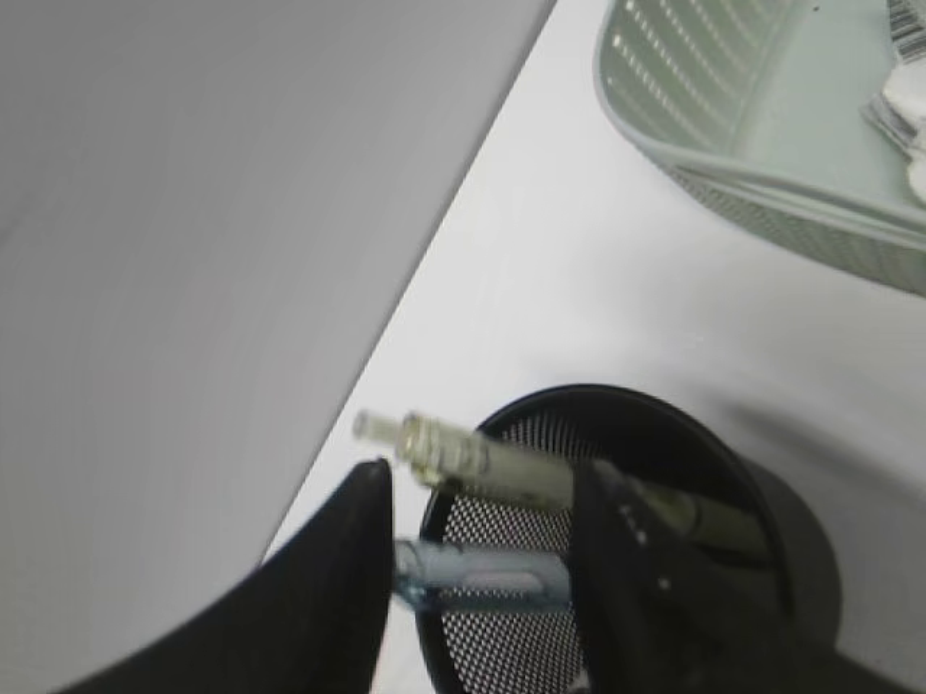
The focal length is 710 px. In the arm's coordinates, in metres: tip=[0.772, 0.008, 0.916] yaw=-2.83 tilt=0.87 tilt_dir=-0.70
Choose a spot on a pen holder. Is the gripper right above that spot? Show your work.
Pen holder: at (478, 651)
Going straight down, the gripper lands at: (705, 554)
Offset right in the image ≈ -0.028 m
Offset up in the image ≈ -0.024 m
Image right, in the arm's axes = (cos(yaw), sin(yaw)) = (cos(-2.83), sin(-2.83)) = (-0.952, -0.307)
Image up, in the arm's axes = (-sin(yaw), cos(yaw)) = (0.307, -0.952)
Move = offset right × image right + offset up × image up = -0.028 × (-0.952, -0.307) + (-0.024) × (0.307, -0.952) = (0.019, 0.031) m
Target = tip + move = (0.772, 0.008) + (0.019, 0.031) = (0.791, 0.039) m
Length of the move = √(0.019² + 0.031²) = 0.036 m
Lined up (within 0.02 m)? 0.036 ≥ 0.02, so no
